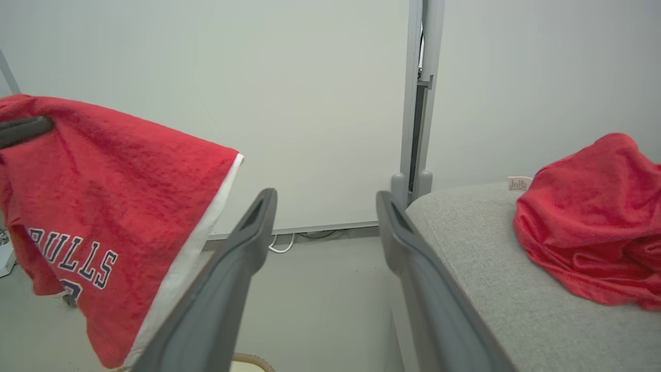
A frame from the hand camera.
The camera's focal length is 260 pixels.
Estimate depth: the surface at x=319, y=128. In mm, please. Approx. 667 mm
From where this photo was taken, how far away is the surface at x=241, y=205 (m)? Approx. 0.764 m
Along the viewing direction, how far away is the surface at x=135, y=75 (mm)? Approx. 588 mm
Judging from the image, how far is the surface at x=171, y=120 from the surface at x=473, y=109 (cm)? Approx. 78.6 cm
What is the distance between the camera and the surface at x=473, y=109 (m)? Approx. 0.656 m
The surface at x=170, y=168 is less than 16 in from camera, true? Yes
